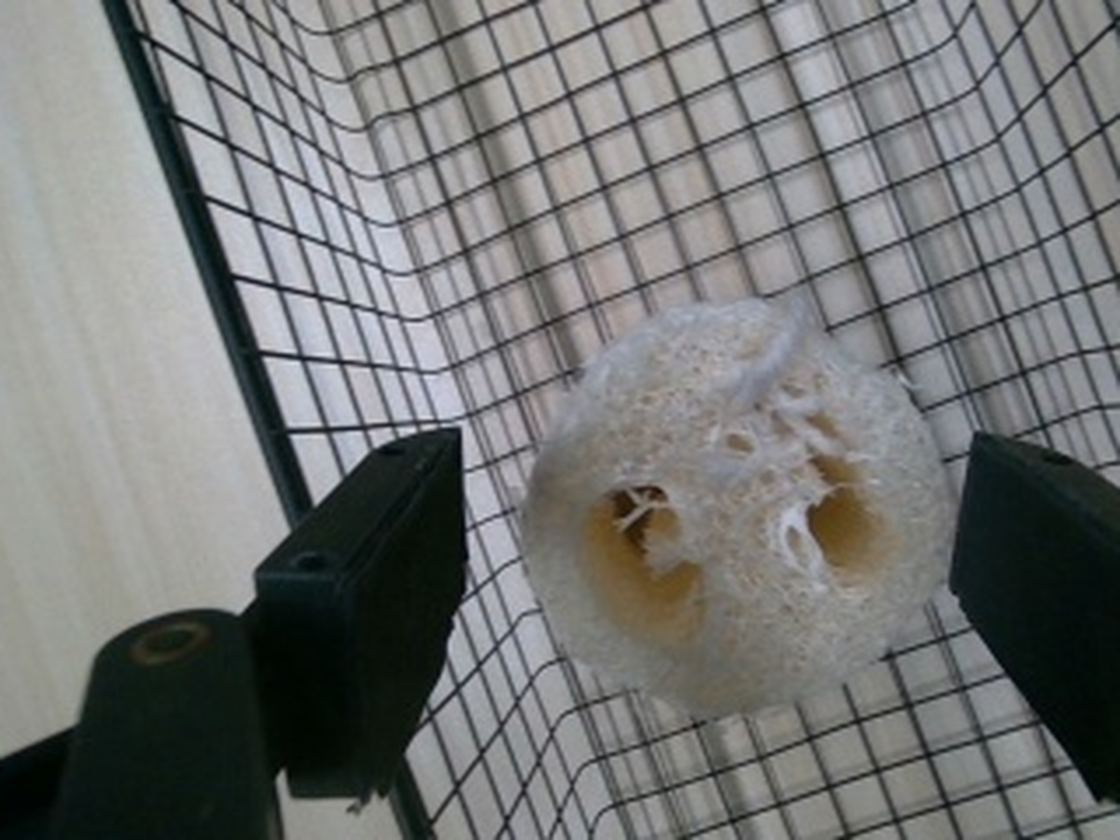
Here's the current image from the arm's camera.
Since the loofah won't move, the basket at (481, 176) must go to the right in the image to meet it.
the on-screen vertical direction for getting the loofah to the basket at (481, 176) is up
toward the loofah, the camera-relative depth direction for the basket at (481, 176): closer
